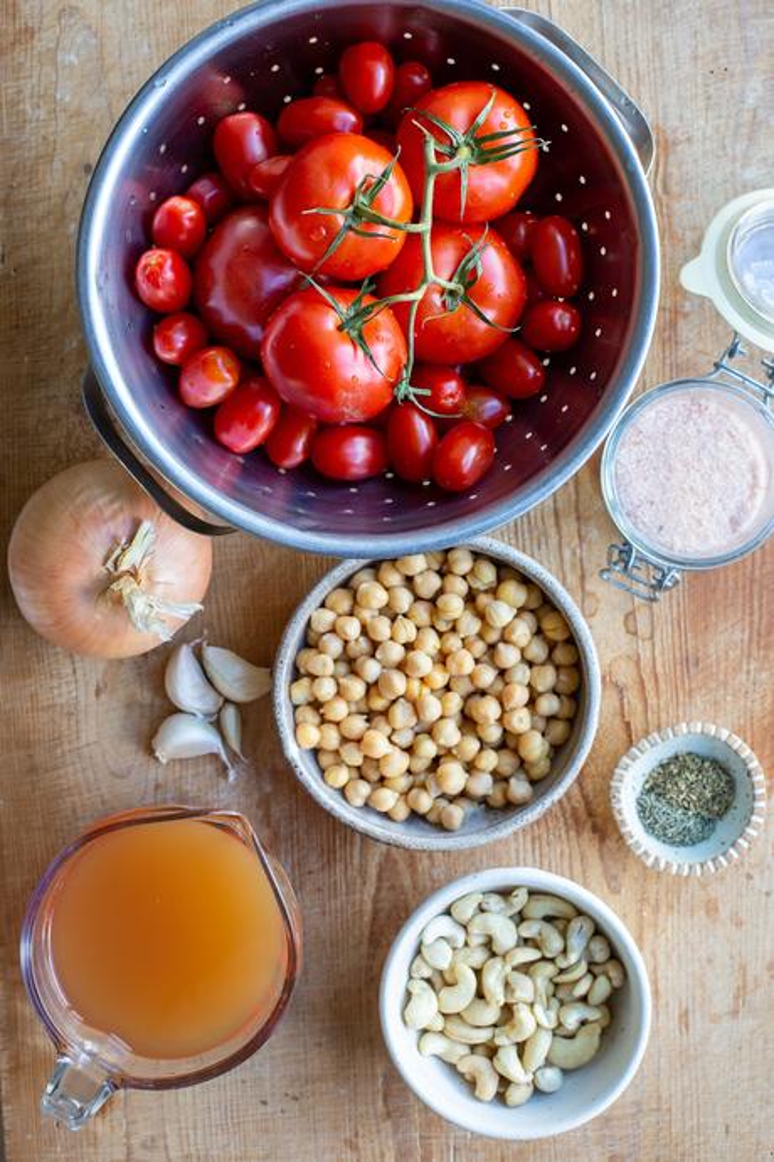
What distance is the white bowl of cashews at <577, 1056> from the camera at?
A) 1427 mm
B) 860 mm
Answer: B
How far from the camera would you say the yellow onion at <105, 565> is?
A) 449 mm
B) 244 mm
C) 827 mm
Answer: C
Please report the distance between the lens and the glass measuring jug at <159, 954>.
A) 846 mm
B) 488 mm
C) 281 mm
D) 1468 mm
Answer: A
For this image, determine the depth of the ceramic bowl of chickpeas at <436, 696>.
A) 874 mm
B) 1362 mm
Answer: A
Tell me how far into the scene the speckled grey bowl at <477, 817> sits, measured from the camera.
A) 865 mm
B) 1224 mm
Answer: A
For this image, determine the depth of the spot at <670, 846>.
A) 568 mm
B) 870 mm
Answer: B
